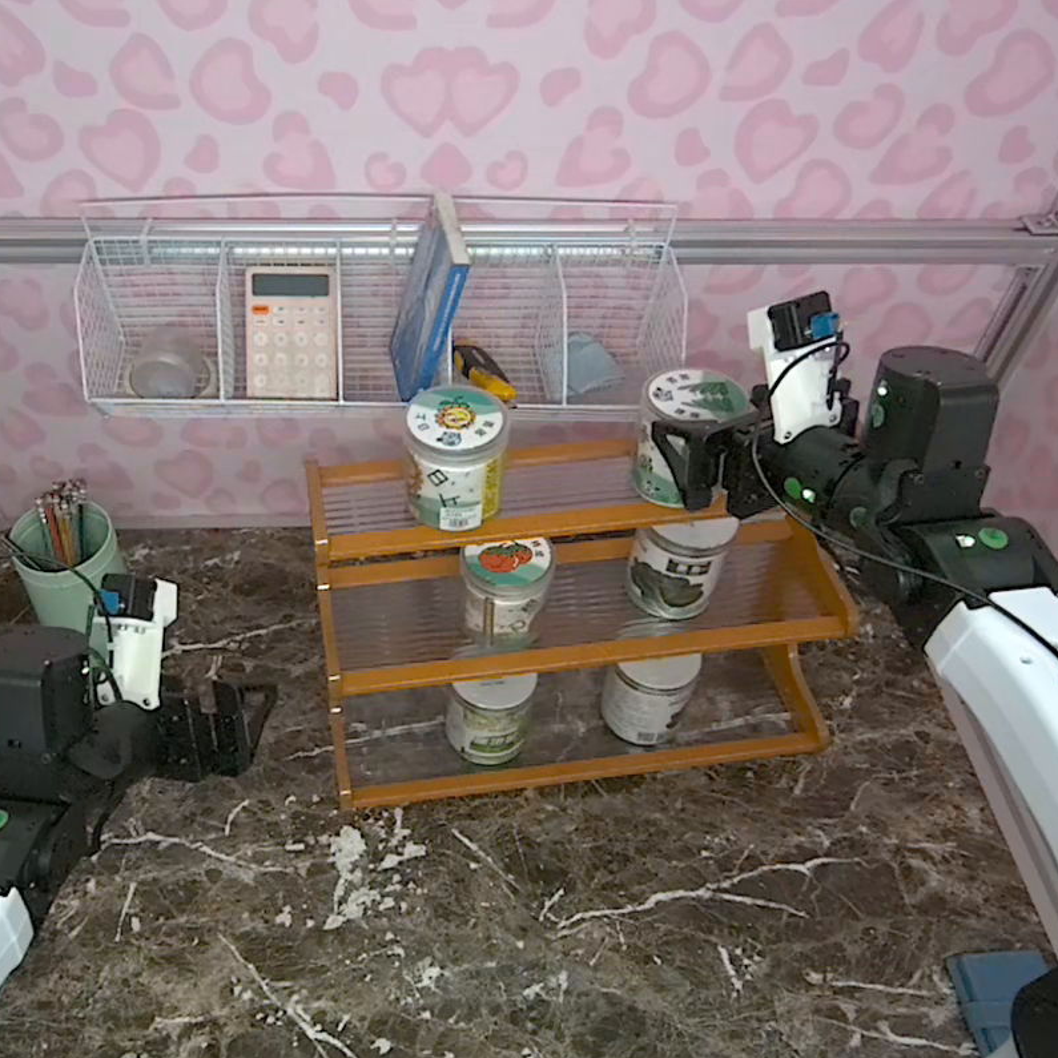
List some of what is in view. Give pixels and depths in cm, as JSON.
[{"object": "blue book", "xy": [437, 285], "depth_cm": 87.3}, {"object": "coloured pencils bundle", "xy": [61, 503], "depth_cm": 100.8}, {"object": "white pink calculator", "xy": [294, 348], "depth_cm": 96.1}, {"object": "clear glass bowl", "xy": [165, 374], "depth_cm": 97.2}]
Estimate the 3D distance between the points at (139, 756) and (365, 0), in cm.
65.0
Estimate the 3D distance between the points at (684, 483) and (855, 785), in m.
0.463
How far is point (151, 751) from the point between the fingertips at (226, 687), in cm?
12.0
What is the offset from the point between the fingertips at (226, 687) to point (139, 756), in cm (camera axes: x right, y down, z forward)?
-4.0, 3.6, -12.0
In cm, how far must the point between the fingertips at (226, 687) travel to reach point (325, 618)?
14.8
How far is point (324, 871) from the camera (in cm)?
94.5
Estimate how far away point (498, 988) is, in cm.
87.4
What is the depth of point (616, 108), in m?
0.904
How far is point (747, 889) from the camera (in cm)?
93.1
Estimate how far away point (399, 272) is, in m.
0.985
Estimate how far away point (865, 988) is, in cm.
86.8
